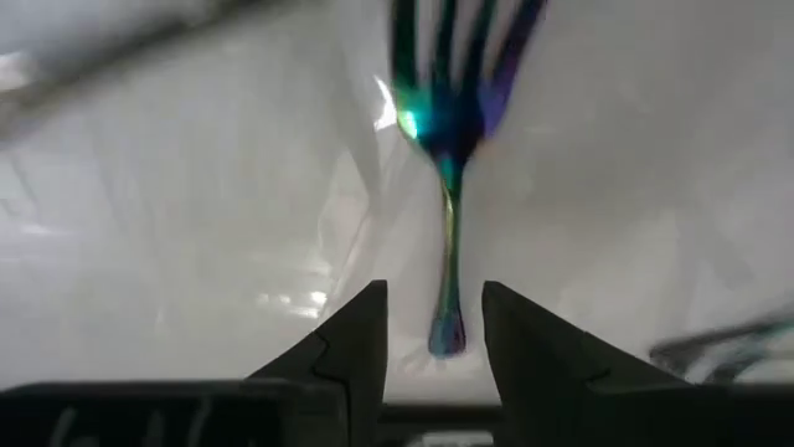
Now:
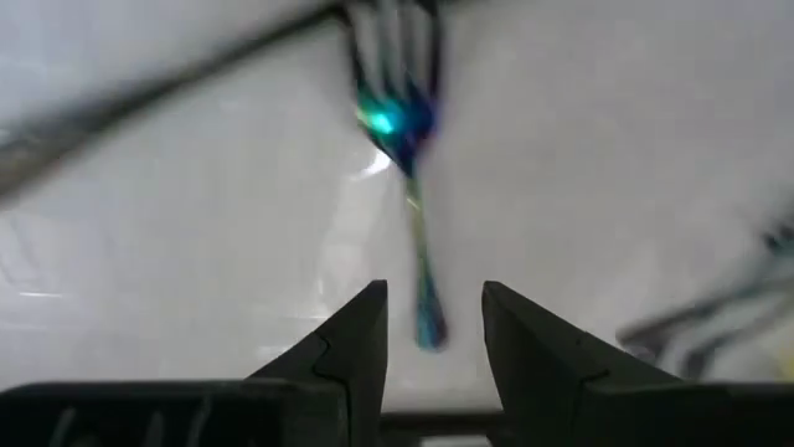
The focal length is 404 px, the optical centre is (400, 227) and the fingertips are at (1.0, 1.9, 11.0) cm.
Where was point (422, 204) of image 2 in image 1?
[460, 209]
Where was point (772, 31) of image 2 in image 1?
out of view
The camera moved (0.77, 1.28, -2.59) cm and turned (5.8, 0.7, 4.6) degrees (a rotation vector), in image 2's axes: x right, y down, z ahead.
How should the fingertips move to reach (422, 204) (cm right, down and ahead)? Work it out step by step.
In image 1: (460, 209)
Lens distortion: small
Corrected for the turn = (460, 209) rotated by (-5.8, -0.7, -4.6) degrees = (455, 245)
Disparity in y = 245 - 204 = 41 px
Pixels from centre = 245 - 227 = 18 px
Depth = (focal length * move down - pixels from centre * move ahead) / disparity = (404 * 1.28 - 18 * (-2.59)) / 41 = (517.12 - (-46.62)) / 41 = 563.74 / 41 = 13.7 cm
Right of the camera = (x - centre x) * depth / focal length = (422 - 400) * 13.7 / 404 = 0.7 cm
Down from the camera = (y - centre y) * depth / focal length = (204 - 227) * 13.7 / 404 = -0.8 cm
From the fingertips = (right, down, depth) - fingertips = (0.7, -0.8, 13.7) - (1.0, 1.9, 11.0) = (-0.3, -2.7, 2.7) cm
Between the fingers? no
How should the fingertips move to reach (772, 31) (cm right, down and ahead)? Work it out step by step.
In image 1: out of view, so can't triangulate
Depth by eye ~ 10.8 cm
Right of the camera = (x - centre x) * depth / focal length = (772 - 400) * 10.8 / 404 = 9.9 cm
Down from the camera = (y - centre y) * depth / focal length = (31 - 227) * 10.8 / 404 = -5.2 cm
From the fingertips = (right, down, depth) - fingertips = (9.9, -5.2, 10.8) - (1.0, 1.9, 11.0) = (8.9, -7.1, -0.2) cm
Between the fingers? no
